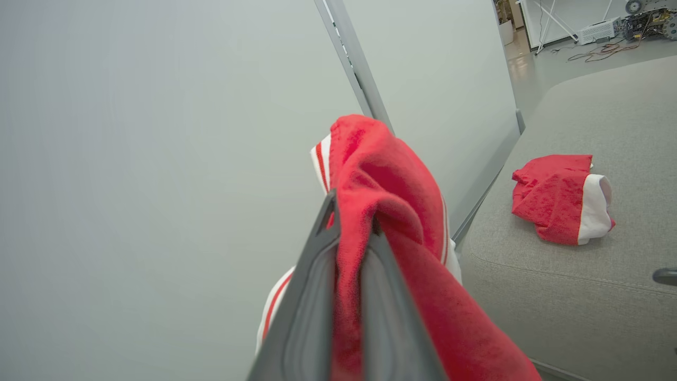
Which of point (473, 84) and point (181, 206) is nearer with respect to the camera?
point (181, 206)

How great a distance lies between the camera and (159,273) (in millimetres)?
399

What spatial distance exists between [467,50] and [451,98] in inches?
9.93

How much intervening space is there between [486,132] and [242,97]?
3.440ft

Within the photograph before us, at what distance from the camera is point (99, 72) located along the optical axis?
34.8 cm

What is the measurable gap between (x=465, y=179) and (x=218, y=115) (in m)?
0.91

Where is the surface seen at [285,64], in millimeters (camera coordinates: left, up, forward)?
(115, 248, 538)

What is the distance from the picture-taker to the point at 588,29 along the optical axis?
2.67 metres

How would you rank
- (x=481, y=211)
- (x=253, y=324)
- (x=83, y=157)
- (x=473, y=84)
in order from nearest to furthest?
(x=83, y=157)
(x=253, y=324)
(x=481, y=211)
(x=473, y=84)

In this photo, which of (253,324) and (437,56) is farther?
(437,56)

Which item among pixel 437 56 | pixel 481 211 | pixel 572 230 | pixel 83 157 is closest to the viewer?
pixel 83 157

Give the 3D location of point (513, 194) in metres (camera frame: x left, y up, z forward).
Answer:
(-0.352, -0.028, 0.516)

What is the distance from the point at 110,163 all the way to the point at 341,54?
52.6 cm

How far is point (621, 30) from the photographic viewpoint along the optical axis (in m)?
2.38

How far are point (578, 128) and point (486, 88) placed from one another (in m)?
0.53

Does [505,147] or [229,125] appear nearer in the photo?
[229,125]

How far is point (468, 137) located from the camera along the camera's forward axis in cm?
102.4

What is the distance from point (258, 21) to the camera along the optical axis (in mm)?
498

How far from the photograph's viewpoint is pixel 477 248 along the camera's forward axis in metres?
0.52

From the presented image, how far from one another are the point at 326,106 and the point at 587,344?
0.65 m

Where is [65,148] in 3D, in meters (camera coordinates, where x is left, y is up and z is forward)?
(0.373, 0.044, 0.326)

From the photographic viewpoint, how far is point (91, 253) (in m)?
0.34

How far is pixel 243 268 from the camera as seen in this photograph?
485 millimetres
